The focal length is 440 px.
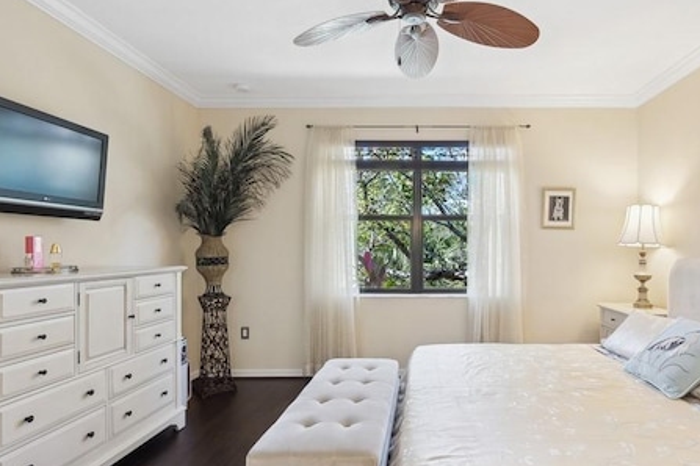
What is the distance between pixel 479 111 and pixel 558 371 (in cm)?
271

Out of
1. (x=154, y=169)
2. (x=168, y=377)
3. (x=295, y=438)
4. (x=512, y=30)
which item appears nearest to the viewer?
(x=295, y=438)

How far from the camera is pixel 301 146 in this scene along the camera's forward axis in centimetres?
435

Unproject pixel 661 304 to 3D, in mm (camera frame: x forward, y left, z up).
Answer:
(3554, -2681, -612)

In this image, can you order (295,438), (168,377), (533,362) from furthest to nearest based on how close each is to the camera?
(168,377) > (533,362) > (295,438)

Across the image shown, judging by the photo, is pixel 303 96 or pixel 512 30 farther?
pixel 303 96

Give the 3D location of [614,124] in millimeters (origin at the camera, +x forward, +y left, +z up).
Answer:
(4030, -2514, 1028)

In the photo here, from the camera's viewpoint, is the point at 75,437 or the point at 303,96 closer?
the point at 75,437

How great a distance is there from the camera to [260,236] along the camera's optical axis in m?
4.36

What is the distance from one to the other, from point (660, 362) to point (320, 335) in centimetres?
281

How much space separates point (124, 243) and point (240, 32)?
172cm

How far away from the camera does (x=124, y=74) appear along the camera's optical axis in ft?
11.3

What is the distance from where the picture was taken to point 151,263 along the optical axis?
375 cm

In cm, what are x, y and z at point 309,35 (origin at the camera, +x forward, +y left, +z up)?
(226, 19, 98)

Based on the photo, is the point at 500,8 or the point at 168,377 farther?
the point at 168,377

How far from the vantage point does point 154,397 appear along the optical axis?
289 cm

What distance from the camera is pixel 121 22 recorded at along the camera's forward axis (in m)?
3.03

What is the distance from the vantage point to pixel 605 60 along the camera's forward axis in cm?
328

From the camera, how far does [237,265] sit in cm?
437

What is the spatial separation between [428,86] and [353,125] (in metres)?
0.80

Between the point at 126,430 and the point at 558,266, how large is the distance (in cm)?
366

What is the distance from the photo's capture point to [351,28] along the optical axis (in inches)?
87.6

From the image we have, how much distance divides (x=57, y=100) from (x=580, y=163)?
411 cm
